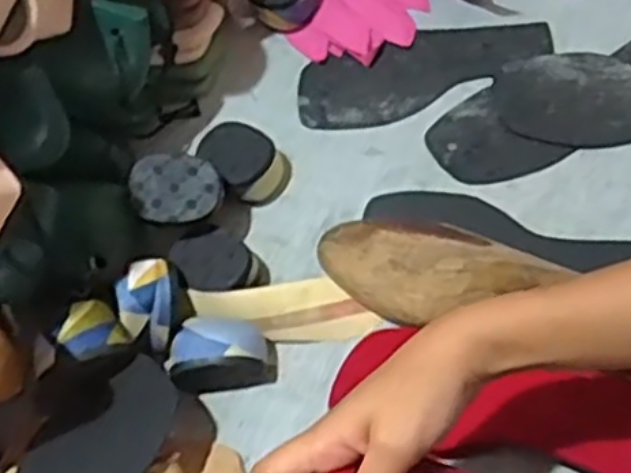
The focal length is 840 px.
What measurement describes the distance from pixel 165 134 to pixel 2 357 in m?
0.22

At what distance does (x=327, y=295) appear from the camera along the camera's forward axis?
0.60m

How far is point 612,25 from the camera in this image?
0.66 metres

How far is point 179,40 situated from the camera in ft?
2.22

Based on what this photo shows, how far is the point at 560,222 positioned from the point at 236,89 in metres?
0.29

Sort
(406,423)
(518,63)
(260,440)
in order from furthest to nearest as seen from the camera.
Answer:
(518,63), (260,440), (406,423)

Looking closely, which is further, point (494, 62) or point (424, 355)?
point (494, 62)

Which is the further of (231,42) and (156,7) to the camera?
(231,42)

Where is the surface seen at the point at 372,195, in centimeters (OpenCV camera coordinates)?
(4.5, -3.1, 64.6)

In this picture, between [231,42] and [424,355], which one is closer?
[424,355]

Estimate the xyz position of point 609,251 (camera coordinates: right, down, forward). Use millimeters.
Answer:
(214, 11, 589)

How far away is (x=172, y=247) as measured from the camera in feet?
2.04

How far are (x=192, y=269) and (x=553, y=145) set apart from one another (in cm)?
28.3

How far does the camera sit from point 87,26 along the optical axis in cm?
58.3

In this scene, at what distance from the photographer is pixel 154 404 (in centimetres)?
56.4

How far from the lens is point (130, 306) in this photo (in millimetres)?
581

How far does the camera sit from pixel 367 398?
390 millimetres

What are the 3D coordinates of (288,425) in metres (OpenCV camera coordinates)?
(-0.017, 0.128, 0.584)

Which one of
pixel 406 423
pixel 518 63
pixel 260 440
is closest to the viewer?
pixel 406 423

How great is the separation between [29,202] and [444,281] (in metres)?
0.27

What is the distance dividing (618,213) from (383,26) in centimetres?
24.4

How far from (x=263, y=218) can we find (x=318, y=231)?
0.140 ft

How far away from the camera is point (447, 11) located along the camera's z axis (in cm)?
69.7
